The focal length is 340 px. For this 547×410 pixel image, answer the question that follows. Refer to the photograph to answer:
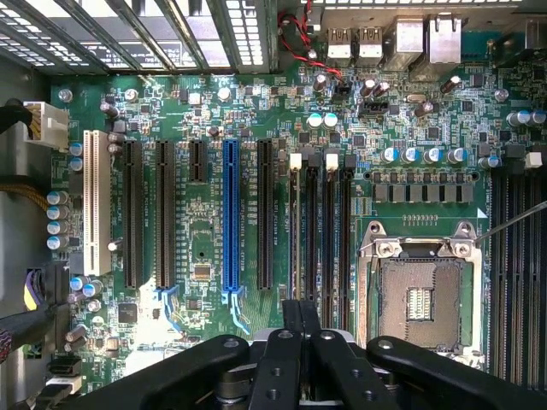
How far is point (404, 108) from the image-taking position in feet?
0.68

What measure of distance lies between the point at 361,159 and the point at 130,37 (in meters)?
0.14

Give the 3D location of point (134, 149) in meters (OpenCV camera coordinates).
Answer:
(-0.083, -0.036, 0.201)

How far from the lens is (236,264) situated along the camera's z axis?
204mm

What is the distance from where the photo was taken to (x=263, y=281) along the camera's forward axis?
0.671ft

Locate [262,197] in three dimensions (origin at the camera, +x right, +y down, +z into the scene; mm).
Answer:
(-6, -7, 206)

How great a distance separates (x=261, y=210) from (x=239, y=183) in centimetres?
2.1

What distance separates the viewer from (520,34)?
0.19 meters

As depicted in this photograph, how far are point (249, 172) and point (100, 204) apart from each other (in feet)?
0.30

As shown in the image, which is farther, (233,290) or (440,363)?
(233,290)

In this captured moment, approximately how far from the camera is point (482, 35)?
194 mm

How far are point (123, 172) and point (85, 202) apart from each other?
0.03m

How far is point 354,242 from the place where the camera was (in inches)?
8.16

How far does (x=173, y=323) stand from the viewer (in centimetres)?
19.8

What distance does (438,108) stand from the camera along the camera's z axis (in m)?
0.20

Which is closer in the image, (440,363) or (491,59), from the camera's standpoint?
(440,363)

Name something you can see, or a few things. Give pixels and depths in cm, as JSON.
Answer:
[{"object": "open processor socket", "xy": [423, 302], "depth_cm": 20.6}]

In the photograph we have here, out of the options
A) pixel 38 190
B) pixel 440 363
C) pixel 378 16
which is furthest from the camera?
pixel 38 190
